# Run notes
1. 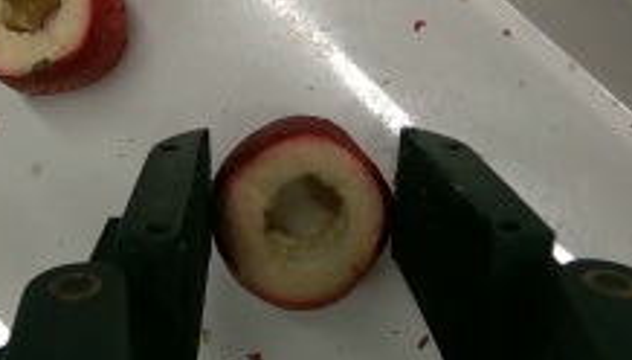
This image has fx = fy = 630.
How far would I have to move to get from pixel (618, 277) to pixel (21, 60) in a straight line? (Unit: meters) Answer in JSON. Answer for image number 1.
{"value_m": 0.10}
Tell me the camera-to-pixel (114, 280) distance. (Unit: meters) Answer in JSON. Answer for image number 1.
{"value_m": 0.07}
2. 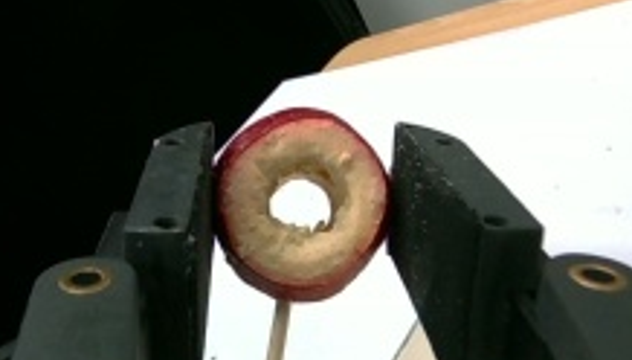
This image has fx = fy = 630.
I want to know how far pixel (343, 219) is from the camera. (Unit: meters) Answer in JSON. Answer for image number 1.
{"value_m": 0.09}
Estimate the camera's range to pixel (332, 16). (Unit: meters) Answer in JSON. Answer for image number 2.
{"value_m": 1.45}
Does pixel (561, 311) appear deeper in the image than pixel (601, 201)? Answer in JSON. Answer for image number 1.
{"value": false}
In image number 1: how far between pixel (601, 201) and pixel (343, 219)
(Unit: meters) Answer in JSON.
{"value_m": 0.05}
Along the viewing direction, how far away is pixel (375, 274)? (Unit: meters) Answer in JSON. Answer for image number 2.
{"value_m": 0.32}
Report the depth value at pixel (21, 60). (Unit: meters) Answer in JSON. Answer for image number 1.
{"value_m": 0.11}
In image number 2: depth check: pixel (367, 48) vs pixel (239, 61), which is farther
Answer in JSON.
{"value": "pixel (239, 61)"}
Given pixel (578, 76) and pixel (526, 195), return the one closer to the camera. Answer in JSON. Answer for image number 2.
{"value": "pixel (526, 195)"}
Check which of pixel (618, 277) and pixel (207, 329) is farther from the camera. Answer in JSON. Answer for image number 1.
{"value": "pixel (207, 329)"}
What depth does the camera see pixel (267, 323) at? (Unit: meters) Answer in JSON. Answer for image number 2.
{"value_m": 0.33}
